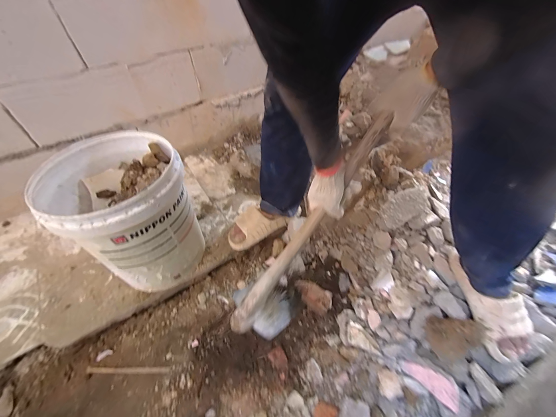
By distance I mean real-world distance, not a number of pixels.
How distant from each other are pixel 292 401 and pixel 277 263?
0.414m

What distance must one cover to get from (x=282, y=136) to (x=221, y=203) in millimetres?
457

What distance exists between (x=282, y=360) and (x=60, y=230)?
653 millimetres

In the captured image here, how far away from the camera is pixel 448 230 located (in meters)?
0.764

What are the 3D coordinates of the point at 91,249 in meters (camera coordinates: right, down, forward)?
(-0.412, 0.091, 0.536)

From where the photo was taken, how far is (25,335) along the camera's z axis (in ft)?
2.163

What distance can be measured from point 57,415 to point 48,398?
4.9cm

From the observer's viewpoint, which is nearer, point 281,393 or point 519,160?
point 519,160

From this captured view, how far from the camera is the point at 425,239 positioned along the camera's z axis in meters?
0.766

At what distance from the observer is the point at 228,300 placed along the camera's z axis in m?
0.814

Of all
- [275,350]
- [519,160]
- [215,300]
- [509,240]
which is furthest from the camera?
[215,300]

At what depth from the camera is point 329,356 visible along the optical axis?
71.1cm

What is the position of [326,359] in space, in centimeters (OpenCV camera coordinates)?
(14.3, 44.3, 71.1)

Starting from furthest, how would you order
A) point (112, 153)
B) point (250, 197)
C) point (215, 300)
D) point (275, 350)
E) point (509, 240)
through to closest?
1. point (250, 197)
2. point (215, 300)
3. point (275, 350)
4. point (112, 153)
5. point (509, 240)

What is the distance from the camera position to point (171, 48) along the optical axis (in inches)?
33.22

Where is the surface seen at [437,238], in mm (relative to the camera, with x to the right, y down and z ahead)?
(499, 94, 761)

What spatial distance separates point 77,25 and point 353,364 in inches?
48.89

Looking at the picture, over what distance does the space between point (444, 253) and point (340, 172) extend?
0.476m

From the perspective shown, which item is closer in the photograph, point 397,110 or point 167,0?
point 397,110

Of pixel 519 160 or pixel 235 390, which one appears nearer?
pixel 519 160

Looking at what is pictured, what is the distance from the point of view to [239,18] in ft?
3.009

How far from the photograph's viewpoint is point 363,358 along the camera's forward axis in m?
0.710

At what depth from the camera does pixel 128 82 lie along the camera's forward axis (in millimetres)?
845
